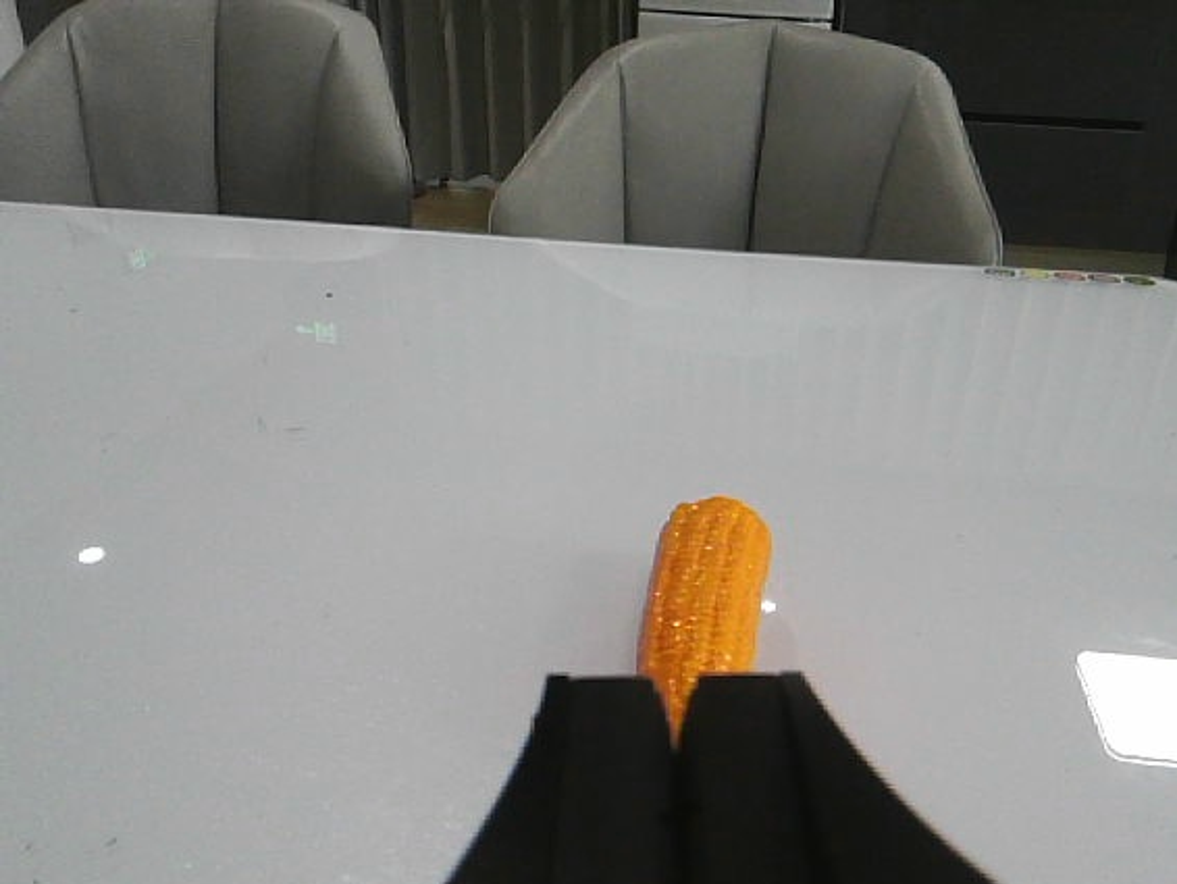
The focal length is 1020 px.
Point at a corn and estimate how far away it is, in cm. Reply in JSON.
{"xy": [714, 550], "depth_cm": 38.7}
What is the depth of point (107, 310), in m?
0.696
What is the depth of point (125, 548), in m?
0.447
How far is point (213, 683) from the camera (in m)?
0.374
